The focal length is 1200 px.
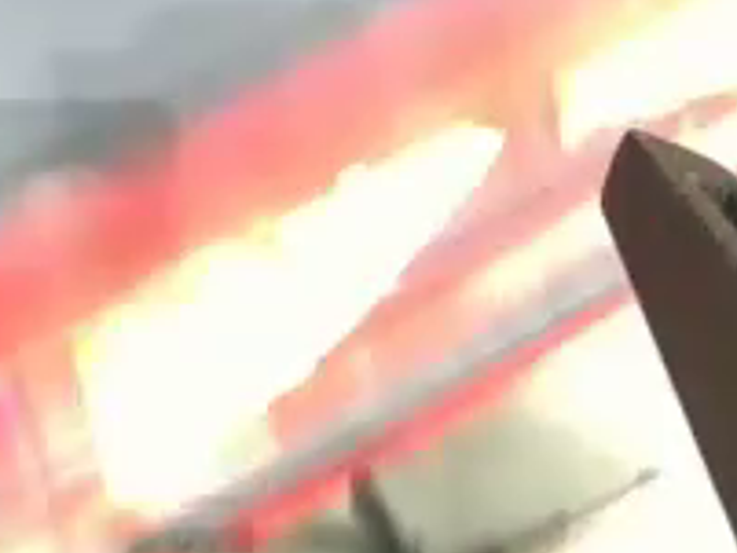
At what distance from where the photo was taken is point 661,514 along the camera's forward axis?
0.27 meters

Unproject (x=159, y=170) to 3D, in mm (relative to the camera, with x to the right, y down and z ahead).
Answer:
(-41, -21, 234)

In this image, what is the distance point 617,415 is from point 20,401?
0.391ft

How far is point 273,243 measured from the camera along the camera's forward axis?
24.4 cm

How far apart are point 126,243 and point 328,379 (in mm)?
49

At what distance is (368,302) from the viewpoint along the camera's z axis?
0.819 ft

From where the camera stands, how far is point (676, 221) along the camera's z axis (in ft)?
0.40

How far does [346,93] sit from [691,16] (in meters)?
0.08

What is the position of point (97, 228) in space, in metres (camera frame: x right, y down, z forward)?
(-0.052, -0.009, 0.228)

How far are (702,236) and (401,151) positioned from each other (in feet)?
0.46

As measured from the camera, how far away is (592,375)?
0.26 metres

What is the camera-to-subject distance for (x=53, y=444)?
23.1cm

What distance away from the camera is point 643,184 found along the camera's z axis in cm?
12.8

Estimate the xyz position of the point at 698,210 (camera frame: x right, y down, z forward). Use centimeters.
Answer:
(2.8, -0.6, 11.8)

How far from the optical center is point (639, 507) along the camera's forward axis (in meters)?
0.27

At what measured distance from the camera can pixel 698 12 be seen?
0.28 meters
